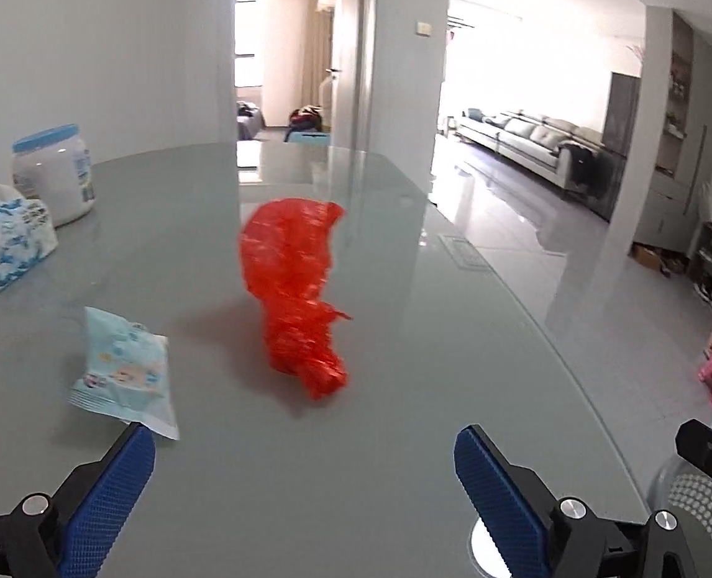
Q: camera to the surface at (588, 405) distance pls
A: Around 28.4 centimeters.
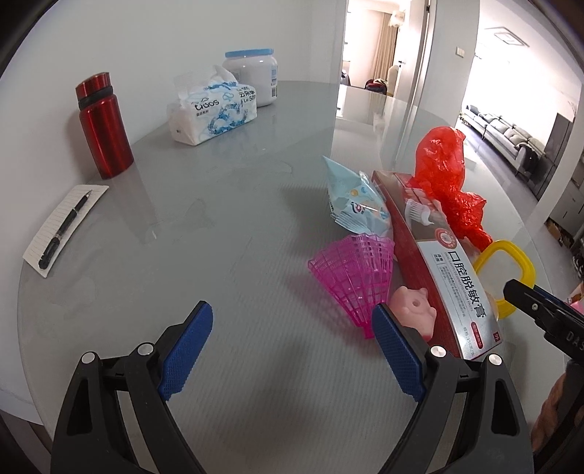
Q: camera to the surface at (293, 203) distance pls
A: Around 24.5 centimeters.
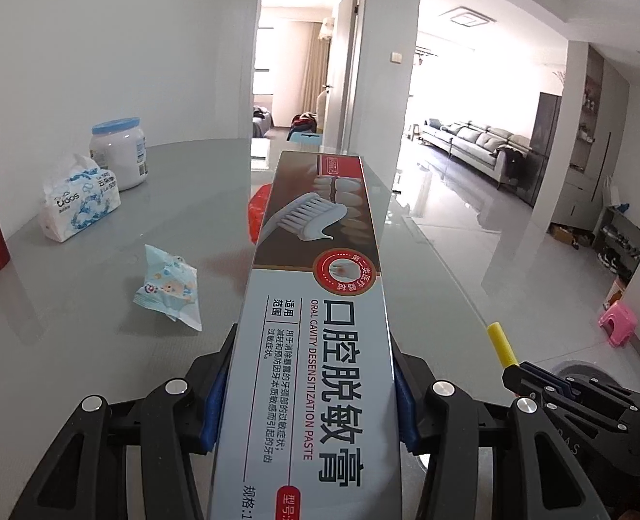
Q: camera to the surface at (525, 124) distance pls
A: Around 362.3 centimeters.
